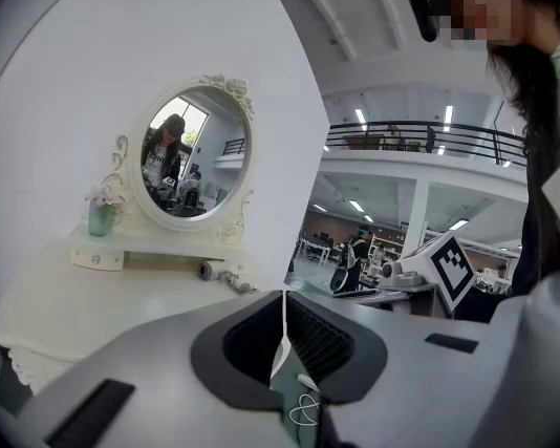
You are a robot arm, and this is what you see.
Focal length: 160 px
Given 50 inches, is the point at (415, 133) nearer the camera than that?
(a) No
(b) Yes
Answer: a
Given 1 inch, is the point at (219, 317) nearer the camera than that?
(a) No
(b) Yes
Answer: a
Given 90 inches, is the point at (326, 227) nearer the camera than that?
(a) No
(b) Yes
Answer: a
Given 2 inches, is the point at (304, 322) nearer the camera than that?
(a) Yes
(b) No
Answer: b
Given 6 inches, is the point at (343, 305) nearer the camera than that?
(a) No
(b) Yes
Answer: b
